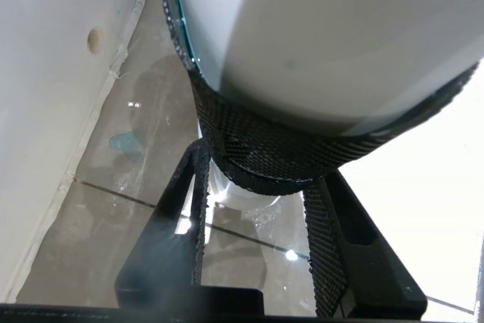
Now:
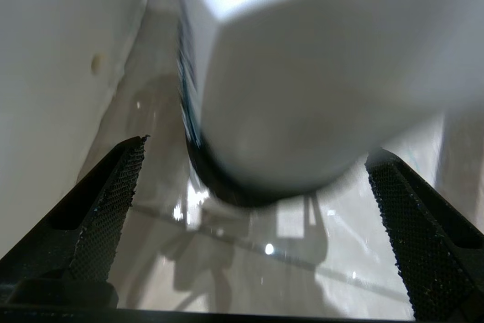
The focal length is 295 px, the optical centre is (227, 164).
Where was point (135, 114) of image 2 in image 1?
[140, 99]
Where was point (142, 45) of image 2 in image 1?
[147, 23]
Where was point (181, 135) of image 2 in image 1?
[191, 121]
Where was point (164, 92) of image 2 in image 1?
[172, 74]
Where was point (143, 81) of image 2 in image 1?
[148, 62]
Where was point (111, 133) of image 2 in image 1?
[113, 120]
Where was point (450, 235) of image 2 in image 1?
on the gripper
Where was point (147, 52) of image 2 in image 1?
[152, 30]
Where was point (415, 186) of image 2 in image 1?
on the gripper
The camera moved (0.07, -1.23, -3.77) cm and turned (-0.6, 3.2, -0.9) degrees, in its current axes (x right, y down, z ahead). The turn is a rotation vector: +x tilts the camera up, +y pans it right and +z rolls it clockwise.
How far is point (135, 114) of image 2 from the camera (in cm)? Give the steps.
In image 1: (140, 99)
Lens distortion: small
Without the rotation = (140, 99) rotated by (0.6, -3.2, 0.9) degrees = (123, 93)
Parallax in y = 93 - 114 = -21 px
Pixels from centre = 93 - 164 = -71 px
Depth = (focal length × move down - pixels from centre × move ahead) / parallax = (295 × (-1.23) - (-71) × (-3.77)) / (-21) = (-362.85 - 267.67) / (-21) = -630.52 / (-21) = 30.0 cm
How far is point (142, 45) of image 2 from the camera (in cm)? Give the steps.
In image 1: (147, 23)
Lens distortion: small
Without the rotation = (147, 23) rotated by (0.6, -3.2, 0.9) degrees = (131, 15)
Parallax in y = 15 - 45 = -30 px
Pixels from centre = 15 - 164 = -149 px
Depth = (focal length × move down - pixels from centre × move ahead) / parallax = (295 × (-1.23) - (-149) × (-3.77)) / (-30) = (-362.85 - 561.73) / (-30) = -924.58 / (-30) = 30.8 cm
